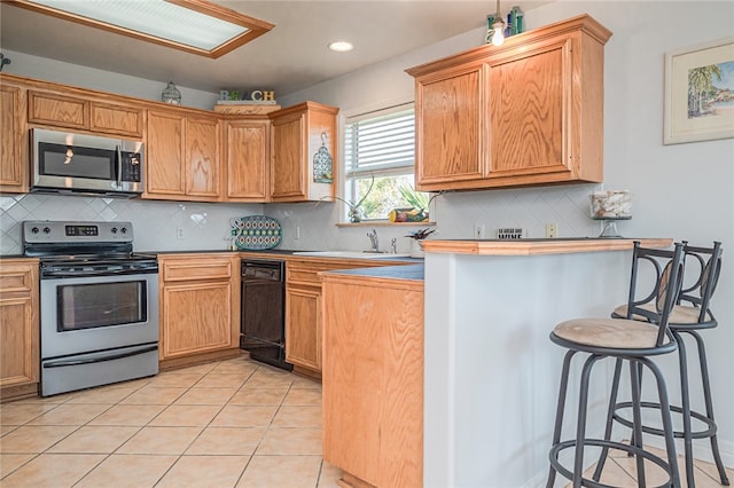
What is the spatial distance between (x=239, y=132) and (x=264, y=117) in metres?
0.27

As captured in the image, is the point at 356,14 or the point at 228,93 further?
the point at 228,93

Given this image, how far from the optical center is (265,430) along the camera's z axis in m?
2.63

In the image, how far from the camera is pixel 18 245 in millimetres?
3650

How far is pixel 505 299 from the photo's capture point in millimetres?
1783

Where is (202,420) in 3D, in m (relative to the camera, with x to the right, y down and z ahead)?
(-0.94, 1.02, 2.77)

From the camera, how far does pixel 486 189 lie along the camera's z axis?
3.12 metres

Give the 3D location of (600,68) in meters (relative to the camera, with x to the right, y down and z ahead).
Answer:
(1.27, -0.96, 2.62)

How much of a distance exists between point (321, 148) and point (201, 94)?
146cm

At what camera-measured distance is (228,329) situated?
4.11m

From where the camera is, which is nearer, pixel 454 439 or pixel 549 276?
pixel 454 439

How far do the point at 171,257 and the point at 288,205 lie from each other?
1.36 metres

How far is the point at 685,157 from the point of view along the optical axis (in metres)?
2.39

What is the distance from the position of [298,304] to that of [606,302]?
2056 mm

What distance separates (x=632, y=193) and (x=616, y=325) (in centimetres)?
121

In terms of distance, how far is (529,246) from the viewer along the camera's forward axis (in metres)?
1.40

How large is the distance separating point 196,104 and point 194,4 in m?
1.96

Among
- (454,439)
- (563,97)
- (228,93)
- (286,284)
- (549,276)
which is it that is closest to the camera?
(454,439)

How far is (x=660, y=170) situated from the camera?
247 centimetres

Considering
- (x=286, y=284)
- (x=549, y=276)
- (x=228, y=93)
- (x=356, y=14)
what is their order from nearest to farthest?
(x=549, y=276), (x=356, y=14), (x=286, y=284), (x=228, y=93)

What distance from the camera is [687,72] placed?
2.38 metres

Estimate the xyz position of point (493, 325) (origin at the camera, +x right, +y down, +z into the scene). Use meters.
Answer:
(0.46, 0.29, 1.73)

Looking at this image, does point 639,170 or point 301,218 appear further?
point 301,218
